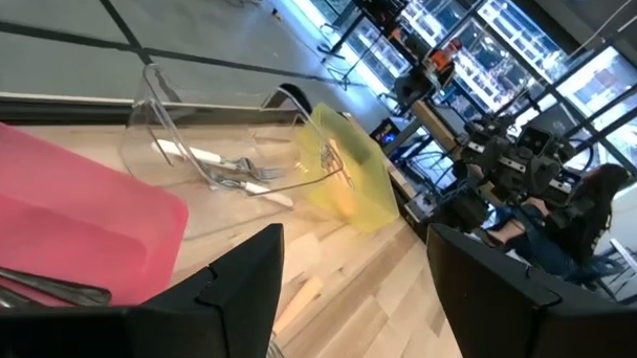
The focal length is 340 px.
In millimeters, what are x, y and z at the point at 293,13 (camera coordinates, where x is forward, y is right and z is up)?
(4726, -343, 2313)

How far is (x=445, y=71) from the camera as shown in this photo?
425.7 cm

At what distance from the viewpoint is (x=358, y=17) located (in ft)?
15.07

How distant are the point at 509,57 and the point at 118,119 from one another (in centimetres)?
461.7

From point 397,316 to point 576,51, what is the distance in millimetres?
4602

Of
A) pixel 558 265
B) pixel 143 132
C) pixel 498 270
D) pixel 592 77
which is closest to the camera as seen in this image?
pixel 498 270

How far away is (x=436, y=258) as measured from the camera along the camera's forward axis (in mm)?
98

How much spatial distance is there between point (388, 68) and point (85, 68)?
3718 millimetres

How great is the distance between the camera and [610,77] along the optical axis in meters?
3.67

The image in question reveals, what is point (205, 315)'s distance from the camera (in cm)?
5.4

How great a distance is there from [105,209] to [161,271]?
0.08m

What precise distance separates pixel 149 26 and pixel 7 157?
2.37m

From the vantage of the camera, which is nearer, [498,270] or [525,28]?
[498,270]

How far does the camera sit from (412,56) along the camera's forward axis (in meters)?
4.17

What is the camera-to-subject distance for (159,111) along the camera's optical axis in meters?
0.33

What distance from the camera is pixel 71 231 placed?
30.1 cm

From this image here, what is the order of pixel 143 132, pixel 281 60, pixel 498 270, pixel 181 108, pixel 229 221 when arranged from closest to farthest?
1. pixel 498 270
2. pixel 143 132
3. pixel 229 221
4. pixel 181 108
5. pixel 281 60

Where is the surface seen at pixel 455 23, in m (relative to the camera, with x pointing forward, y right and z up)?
(4.106, 1.675, 1.906)

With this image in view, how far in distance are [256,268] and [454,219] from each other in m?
0.74

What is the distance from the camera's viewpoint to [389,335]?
487mm

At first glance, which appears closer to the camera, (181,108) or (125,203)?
(125,203)

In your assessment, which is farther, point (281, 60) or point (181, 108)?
point (281, 60)

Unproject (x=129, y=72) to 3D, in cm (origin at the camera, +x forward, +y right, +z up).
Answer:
(181.2, -100.5, 56.5)
